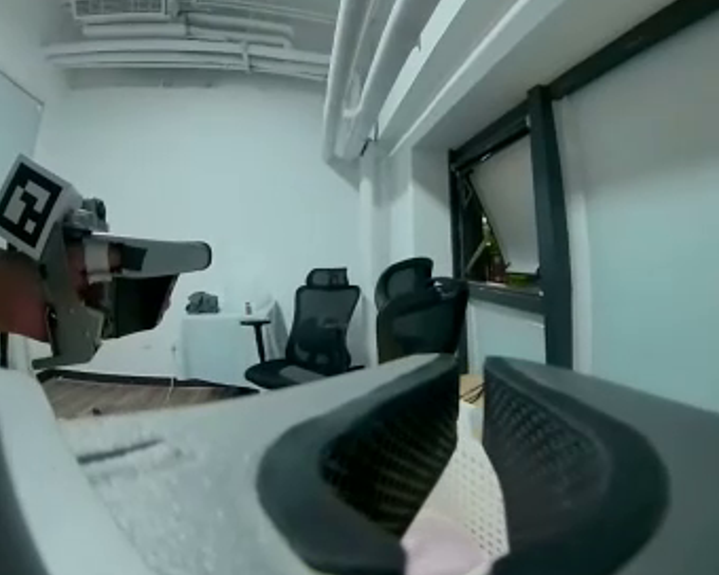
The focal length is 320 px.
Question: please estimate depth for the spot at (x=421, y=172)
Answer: It's about 6.4 feet away.

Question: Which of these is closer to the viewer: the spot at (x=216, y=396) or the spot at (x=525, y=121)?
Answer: That would be the spot at (x=525, y=121).

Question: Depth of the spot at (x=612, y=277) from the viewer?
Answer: 2.9 feet, roughly.

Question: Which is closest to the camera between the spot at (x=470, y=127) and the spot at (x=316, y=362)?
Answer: Closer: the spot at (x=470, y=127)

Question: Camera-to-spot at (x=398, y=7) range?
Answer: The camera is 2.9 feet from the spot at (x=398, y=7).

